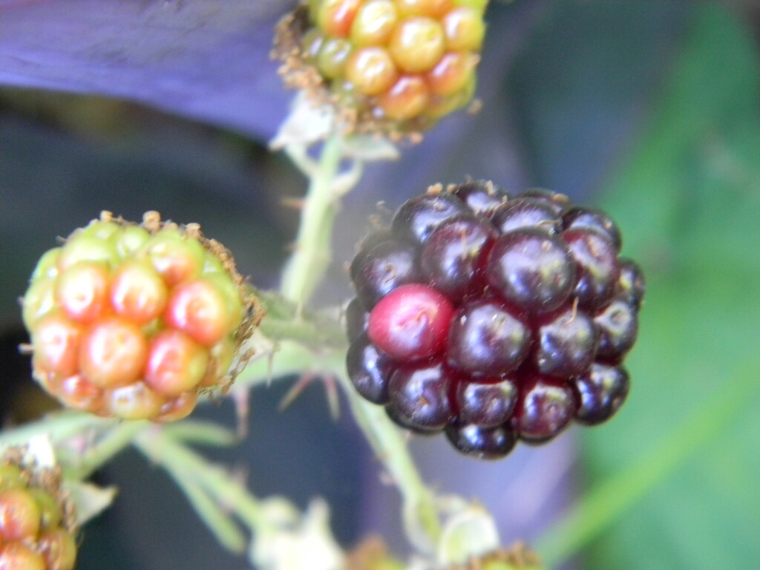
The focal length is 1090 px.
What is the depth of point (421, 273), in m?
0.071
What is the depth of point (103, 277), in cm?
6.6
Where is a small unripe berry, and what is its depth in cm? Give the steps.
Location: (136, 319)
Endpoints: (31, 333), (254, 303)
Apparent size = sqrt((254 - 31)**2 + (333 - 303)**2) = 225 px
Actual size ~ 1.4 cm
Distance = focal length * actual size / apparent size = 1090 * 1.4 / 225 = 6.8 cm
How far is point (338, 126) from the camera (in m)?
0.089
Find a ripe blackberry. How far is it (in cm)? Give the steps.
Location: (495, 315)
Endpoints: (346, 319), (635, 312)
Apparent size = sqrt((635 - 346)**2 + (319 - 312)**2) = 289 px
Actual size ~ 1.9 cm
Distance = focal length * actual size / apparent size = 1090 * 1.9 / 289 = 7.2 cm
